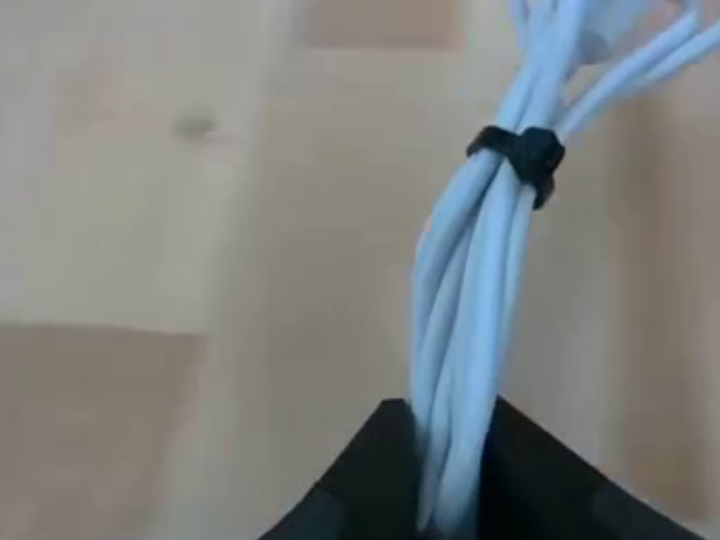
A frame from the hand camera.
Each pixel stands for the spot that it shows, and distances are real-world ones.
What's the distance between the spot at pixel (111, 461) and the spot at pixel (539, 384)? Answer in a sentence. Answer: That's roughly 7.1 cm.
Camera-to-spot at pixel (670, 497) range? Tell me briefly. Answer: Roughly 9.8 cm.
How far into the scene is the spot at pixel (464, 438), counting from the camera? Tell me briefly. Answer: 8.7 cm or so.
